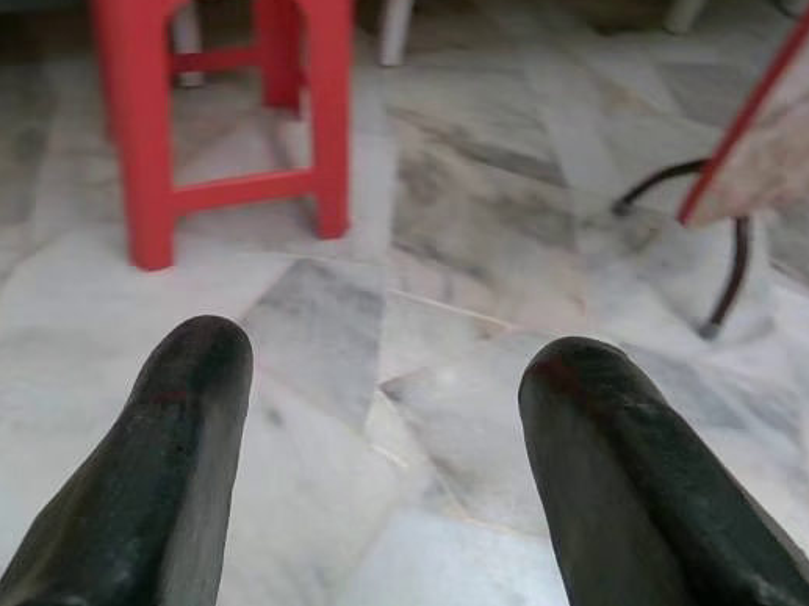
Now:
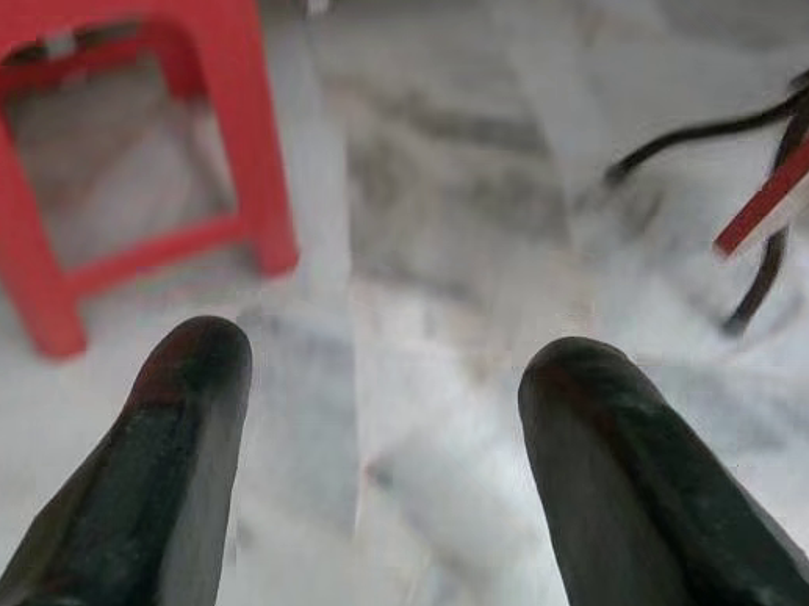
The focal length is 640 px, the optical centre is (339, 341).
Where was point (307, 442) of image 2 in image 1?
[336, 358]
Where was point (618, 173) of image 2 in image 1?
[622, 207]
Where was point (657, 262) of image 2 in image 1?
[648, 276]
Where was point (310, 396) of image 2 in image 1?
[344, 327]
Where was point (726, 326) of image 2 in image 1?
[703, 331]
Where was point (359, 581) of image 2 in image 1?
[364, 465]
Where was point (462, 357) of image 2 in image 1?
[473, 319]
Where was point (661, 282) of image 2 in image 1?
[649, 291]
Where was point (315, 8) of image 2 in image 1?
[388, 61]
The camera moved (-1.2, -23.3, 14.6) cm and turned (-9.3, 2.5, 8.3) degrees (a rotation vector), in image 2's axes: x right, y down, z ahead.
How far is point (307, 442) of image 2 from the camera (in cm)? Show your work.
In image 1: (336, 358)
Lens distortion: small
Corrected for the turn = (336, 358) rotated by (9.3, -2.5, -8.3) degrees = (303, 256)
Disparity in y = 256 - 442 = -186 px
Pixels from centre = 256 - 341 = -85 px
Depth = (focal length · move down - pixels from centre · move ahead) / disparity = (640 · (-23.3) - (-85) · 14.6) / (-186) = (-14912 - (-1241)) / (-186) = -13671 / (-186) = 73.5 cm
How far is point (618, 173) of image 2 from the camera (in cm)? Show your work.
In image 1: (622, 207)
Lens distortion: small
Corrected for the turn = (622, 207) rotated by (9.3, -2.5, -8.3) degrees = (573, 58)
Disparity in y = 58 - 173 = -115 px
Pixels from centre = 58 - 341 = -283 px
Depth = (focal length · move down - pixels from centre · move ahead) / disparity = (640 · (-23.3) - (-283) · 14.6) / (-115) = (-14912 - (-4131.8)) / (-115) = -10780.2 / (-115) = 93.7 cm
